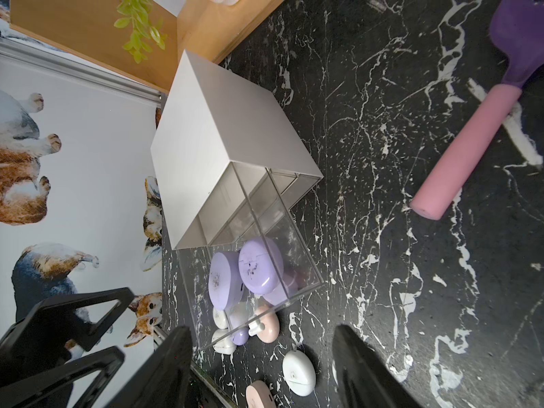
The real-world distance between pixel column 432, row 46 and pixel column 37, row 88 is approximately 86.1 centimeters.
Taking pixel column 474, row 233 as the reference, pixel column 21, row 22 is farther away by 8.2 centimeters.
In this photo, of pixel column 37, row 88 and pixel column 337, row 119, the more distant one is pixel column 37, row 88.
Weighing pixel column 60, row 56 against pixel column 432, row 46 for camera distance, the nearer is pixel column 432, row 46.
Pixel column 306, row 357 lies at roughly 30.5 centimeters from the camera.
Straight-line distance, pixel column 21, row 22 to pixel column 474, row 233: 54.8 centimeters.
